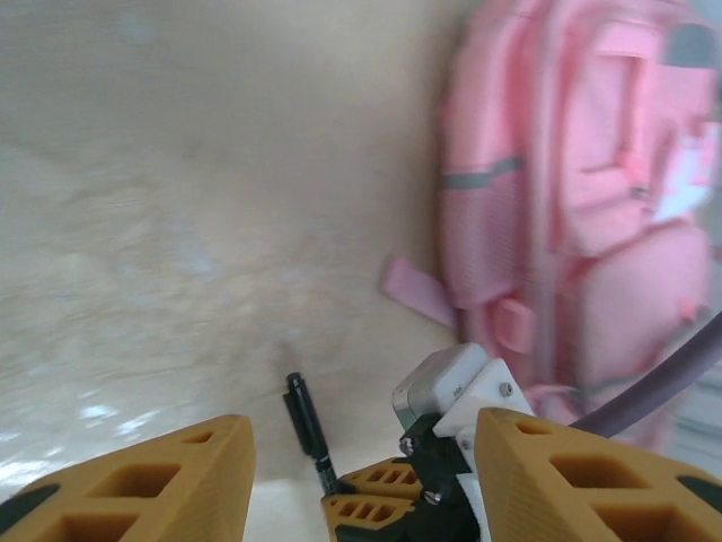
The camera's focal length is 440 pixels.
TCP to the loose pink strap at pixel (417, 291) along tool axis ... 197 millimeters
the loose pink strap at pixel (417, 291) lateral displacement ... right 40 millimeters
